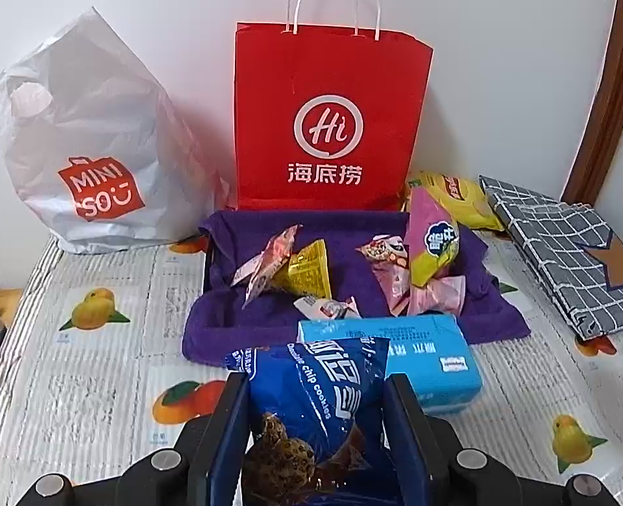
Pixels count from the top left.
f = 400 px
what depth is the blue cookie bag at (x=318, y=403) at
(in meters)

0.106 meters

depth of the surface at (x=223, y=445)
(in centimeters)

8.0 centimeters

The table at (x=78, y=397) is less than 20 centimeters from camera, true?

No

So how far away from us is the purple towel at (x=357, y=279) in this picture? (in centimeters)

48.6 centimeters

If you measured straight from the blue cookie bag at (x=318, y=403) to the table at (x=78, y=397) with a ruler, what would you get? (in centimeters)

32.9 centimeters

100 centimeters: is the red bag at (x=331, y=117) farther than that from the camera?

No

